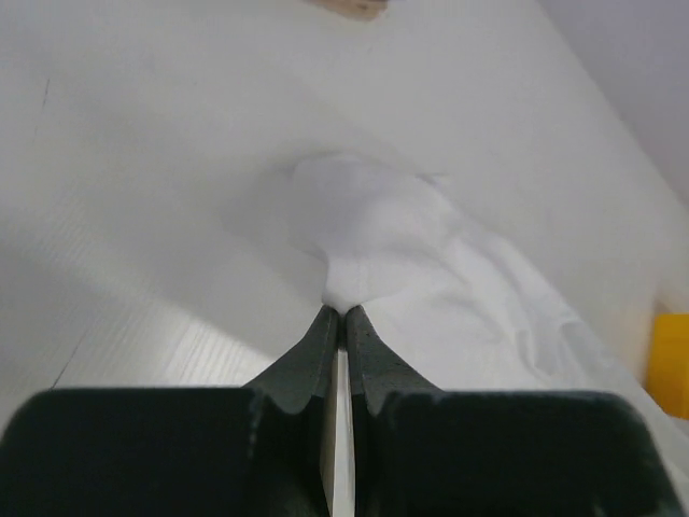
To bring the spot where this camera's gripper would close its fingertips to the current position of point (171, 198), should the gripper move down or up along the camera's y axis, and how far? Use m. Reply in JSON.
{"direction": "up", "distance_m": 0.063}

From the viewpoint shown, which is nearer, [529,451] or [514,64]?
[529,451]

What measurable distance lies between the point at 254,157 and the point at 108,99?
10.4 centimetres

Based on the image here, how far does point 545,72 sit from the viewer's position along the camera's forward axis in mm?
570

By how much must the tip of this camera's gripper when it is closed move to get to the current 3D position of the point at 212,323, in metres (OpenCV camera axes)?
(-0.093, 0.024, 0.148)

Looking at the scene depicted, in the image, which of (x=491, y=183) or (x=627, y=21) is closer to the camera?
(x=491, y=183)

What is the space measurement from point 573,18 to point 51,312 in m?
0.679

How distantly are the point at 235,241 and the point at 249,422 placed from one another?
0.291 meters

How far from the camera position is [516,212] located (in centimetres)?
50.0

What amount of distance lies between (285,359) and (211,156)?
0.252 m

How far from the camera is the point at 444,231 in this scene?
381mm

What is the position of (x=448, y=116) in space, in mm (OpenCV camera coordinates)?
(109, -160, 454)

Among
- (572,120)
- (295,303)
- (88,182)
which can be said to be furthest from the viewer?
(572,120)

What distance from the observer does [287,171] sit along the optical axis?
34.2 cm

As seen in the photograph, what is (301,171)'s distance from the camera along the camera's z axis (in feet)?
1.139

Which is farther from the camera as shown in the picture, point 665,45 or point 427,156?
point 665,45

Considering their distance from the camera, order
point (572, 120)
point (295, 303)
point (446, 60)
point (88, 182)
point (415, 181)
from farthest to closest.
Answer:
point (572, 120), point (446, 60), point (415, 181), point (295, 303), point (88, 182)

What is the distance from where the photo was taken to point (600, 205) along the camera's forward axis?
2.008 ft

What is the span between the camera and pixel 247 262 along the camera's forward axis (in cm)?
31.6

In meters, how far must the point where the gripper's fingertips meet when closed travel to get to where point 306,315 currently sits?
0.191

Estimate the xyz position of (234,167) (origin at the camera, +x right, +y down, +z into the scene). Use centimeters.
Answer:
(-8.5, -7.4, 31.8)

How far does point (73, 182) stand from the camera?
261 millimetres

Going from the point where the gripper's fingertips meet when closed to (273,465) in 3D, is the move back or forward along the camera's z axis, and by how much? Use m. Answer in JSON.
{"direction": "back", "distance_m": 0.107}

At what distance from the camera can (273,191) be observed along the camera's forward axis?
33.3 centimetres

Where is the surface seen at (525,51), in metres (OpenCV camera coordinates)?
(0.236, -0.282, 0.551)

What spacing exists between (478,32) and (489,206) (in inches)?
8.38

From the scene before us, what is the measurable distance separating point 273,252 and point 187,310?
7.7 centimetres
